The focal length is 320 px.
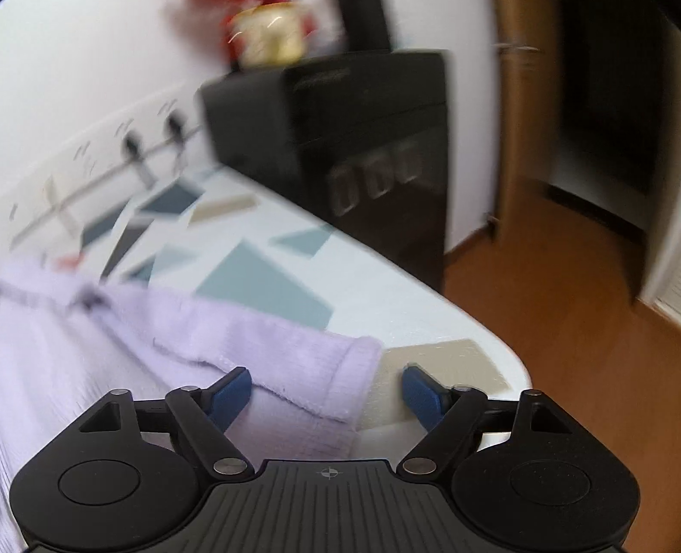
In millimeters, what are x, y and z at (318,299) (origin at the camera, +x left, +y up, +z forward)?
(14, -14, 202)

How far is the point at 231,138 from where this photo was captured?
0.414 m

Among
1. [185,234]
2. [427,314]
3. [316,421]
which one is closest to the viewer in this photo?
[316,421]

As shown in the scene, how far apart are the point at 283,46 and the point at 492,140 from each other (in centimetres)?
106.5

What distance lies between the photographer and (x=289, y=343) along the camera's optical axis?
0.148 m

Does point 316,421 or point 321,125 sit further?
point 321,125

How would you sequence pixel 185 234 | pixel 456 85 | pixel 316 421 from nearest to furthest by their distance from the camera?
pixel 316 421
pixel 185 234
pixel 456 85

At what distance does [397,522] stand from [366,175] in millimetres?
384

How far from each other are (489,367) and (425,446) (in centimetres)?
10.7

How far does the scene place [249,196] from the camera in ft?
1.097

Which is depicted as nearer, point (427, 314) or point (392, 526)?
point (392, 526)

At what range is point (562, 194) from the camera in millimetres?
1658

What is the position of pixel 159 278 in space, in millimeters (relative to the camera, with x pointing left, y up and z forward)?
(150, -1, 240)

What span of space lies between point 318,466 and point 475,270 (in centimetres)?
135.1

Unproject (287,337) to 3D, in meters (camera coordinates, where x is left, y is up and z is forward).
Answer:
(0.025, -0.029, 0.150)

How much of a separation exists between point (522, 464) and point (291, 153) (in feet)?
1.066

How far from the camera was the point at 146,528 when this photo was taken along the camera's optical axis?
32 millimetres

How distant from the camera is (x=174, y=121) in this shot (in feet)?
1.503

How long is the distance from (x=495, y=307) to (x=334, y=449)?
1163mm

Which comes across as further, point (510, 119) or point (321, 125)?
point (510, 119)

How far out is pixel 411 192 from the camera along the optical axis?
1.521 ft

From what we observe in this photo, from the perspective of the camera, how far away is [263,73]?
0.900 feet

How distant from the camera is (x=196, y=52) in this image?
0.419m
